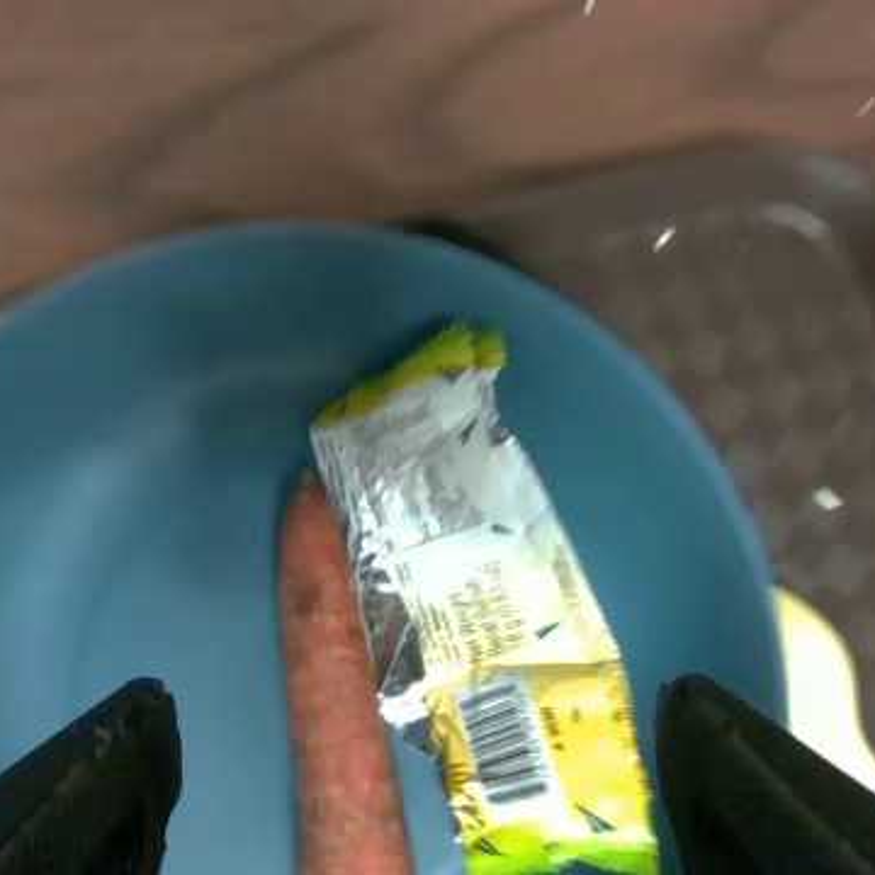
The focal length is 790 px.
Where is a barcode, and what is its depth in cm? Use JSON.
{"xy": [509, 752], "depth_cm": 17.5}
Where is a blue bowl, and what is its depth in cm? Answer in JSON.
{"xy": [32, 567], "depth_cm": 19.1}
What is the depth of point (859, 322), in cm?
23.6
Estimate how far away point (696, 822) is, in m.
0.075
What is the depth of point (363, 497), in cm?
19.1
